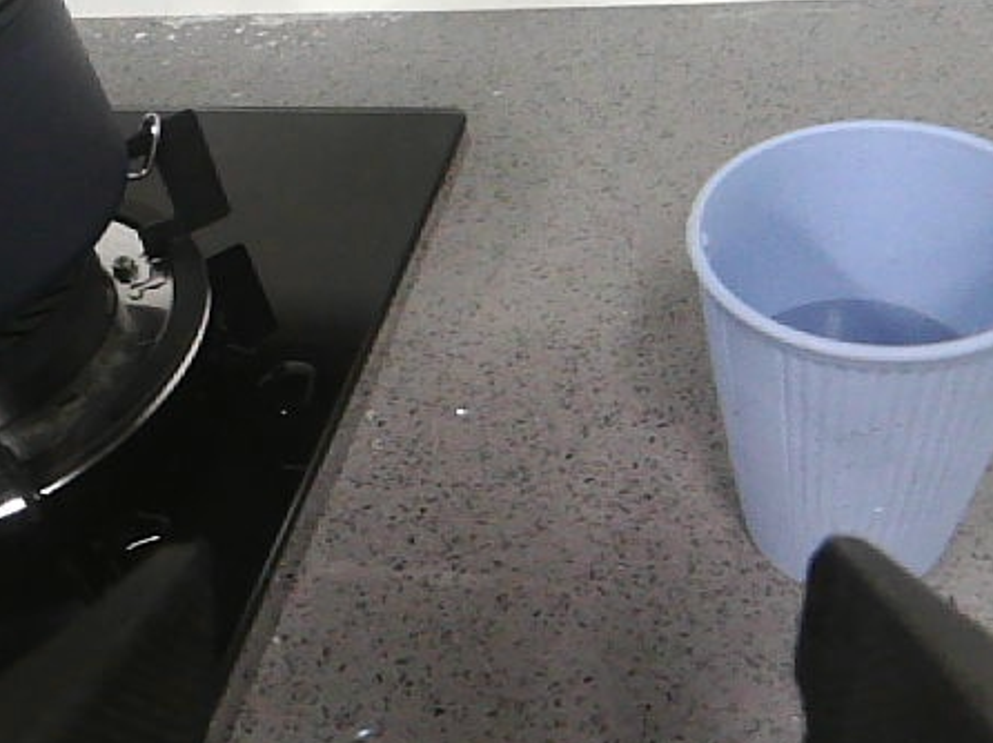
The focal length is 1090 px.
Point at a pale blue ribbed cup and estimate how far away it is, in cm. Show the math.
Pixel: (885, 263)
Endpoints: (861, 121), (947, 544)
Apparent size = sqrt((947 - 861)**2 + (544 - 121)**2) = 432 px
Physical size ~ 11.1 cm
Distance from the camera = focal length * physical size / apparent size = 1090 * 11.1 / 432 = 28.0 cm
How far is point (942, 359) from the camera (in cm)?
21.6
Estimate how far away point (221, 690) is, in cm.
29.8
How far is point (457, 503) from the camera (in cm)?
33.6
